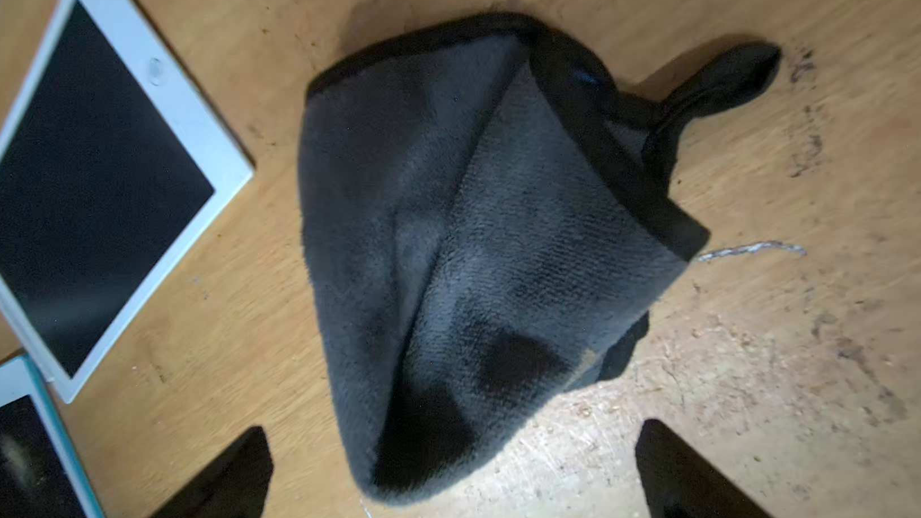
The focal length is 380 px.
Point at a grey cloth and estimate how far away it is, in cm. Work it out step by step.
Location: (458, 220)
Endpoints: (500, 450), (548, 24)
Apparent size = sqrt((548 - 500)**2 + (450 - 24)**2) = 429 px
Physical size ~ 14.9 cm
Depth = focal length * physical size / apparent size = 380 * 14.9 / 429 = 13.2 cm
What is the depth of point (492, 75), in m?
0.15
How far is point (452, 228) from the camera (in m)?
0.14
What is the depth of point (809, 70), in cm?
13.3
